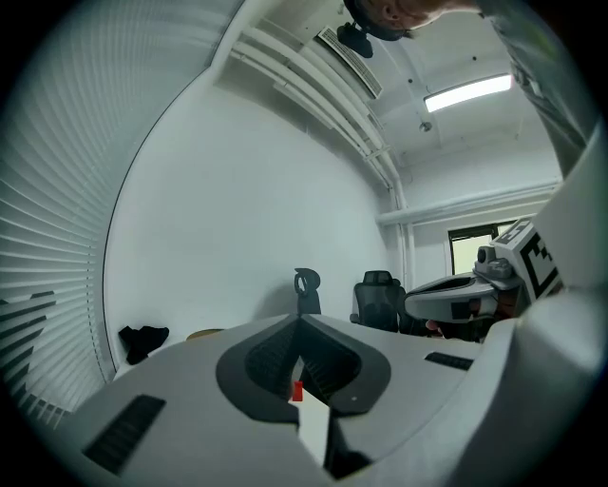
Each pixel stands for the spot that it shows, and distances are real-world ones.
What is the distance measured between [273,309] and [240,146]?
1.200 m

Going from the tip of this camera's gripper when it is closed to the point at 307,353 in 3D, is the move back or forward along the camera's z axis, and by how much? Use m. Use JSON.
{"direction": "back", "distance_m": 0.020}

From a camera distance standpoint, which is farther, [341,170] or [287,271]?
[341,170]

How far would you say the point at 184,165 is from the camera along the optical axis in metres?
0.639

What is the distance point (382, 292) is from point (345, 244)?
28.60 inches

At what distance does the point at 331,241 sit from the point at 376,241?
50.72 inches

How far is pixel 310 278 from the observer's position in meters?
0.775

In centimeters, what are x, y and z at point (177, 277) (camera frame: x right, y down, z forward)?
(-63.1, 16.6, 58.9)

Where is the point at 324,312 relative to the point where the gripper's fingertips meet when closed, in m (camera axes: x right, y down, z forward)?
(0.210, 0.572, 1.129)

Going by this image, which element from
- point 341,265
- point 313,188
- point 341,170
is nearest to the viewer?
point 313,188

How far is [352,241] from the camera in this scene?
67.43 inches

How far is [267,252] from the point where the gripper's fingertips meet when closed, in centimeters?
87.4

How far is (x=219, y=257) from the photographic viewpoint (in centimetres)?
75.1

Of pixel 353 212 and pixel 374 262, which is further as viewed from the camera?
pixel 374 262

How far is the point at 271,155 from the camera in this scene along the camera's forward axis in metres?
1.057

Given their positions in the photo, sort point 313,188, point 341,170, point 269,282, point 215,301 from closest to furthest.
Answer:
point 215,301 < point 269,282 < point 313,188 < point 341,170

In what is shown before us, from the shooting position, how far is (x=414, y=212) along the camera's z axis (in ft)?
6.340

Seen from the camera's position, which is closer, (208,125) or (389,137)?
(208,125)

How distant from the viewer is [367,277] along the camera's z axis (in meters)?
1.617

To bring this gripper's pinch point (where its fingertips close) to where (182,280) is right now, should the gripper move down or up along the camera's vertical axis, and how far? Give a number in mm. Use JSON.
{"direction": "down", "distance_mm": 130}

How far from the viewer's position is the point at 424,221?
6.801 feet

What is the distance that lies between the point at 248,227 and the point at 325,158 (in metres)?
1.317

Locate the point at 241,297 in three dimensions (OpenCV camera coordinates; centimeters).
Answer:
(-35.5, 31.7, 80.0)

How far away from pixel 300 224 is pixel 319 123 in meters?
1.603

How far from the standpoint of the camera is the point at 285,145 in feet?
3.851

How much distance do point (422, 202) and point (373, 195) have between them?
89.3cm

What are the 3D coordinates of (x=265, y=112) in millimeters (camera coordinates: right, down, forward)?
(-336, -1261, 1058)
